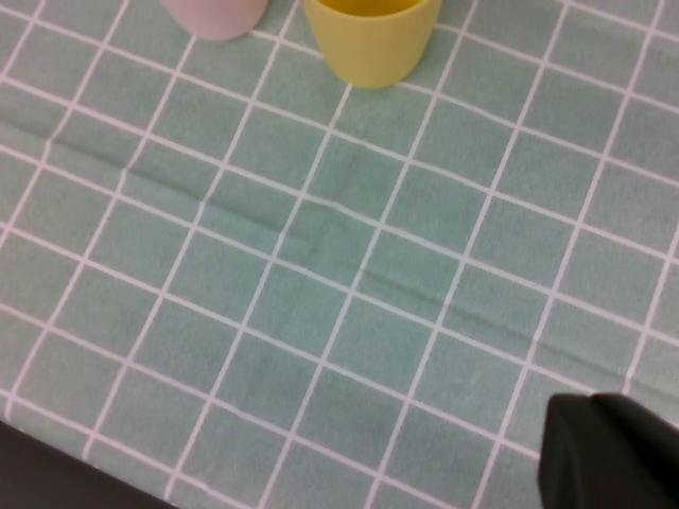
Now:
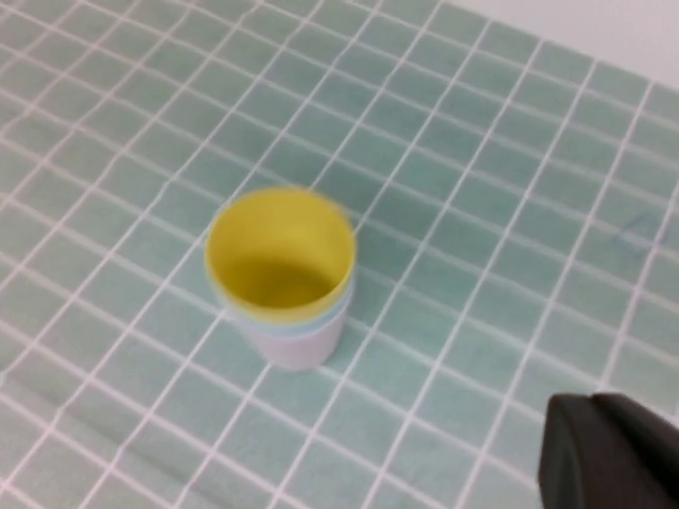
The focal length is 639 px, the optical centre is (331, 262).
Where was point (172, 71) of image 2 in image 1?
out of view
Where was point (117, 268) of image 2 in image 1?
out of view
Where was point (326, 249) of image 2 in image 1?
out of view
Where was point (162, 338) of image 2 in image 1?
[75, 26]
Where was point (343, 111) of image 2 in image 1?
out of view
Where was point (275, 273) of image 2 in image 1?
out of view
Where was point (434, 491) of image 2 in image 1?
[390, 139]
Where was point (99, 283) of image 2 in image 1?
out of view
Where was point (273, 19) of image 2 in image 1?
out of view
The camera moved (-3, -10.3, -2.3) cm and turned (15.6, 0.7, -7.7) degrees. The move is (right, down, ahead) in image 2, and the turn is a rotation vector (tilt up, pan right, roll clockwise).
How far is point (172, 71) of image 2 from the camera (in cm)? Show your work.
Match in image 1: out of view, so can't triangulate
Depth ≈ 54.0 cm
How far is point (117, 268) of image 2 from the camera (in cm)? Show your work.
Match in image 1: out of view, so can't triangulate
Depth ≈ 45.7 cm
